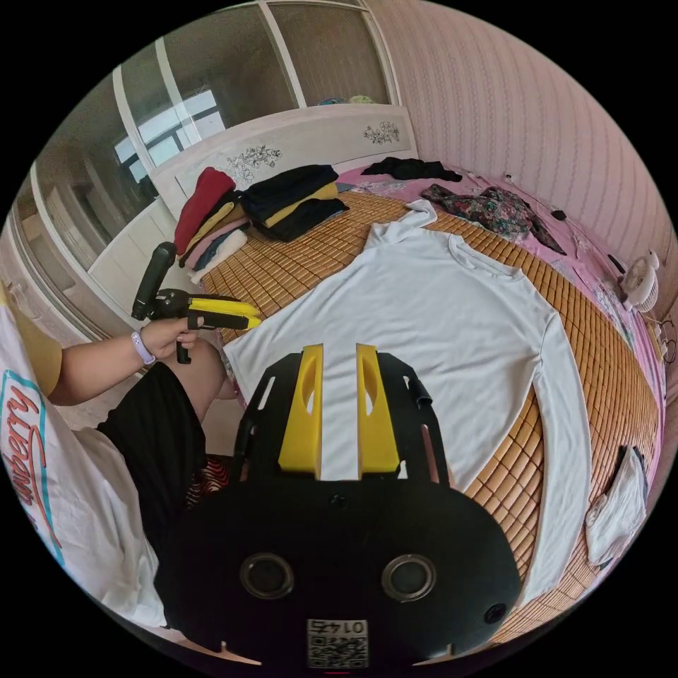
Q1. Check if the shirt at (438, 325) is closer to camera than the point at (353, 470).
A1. No.

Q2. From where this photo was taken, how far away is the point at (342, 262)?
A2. 0.519 meters.

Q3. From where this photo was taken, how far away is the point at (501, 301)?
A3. 0.357 meters.

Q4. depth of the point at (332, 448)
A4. 0.284 meters.

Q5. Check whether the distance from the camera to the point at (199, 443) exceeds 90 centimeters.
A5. No.

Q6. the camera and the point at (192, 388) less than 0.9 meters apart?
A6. Yes.

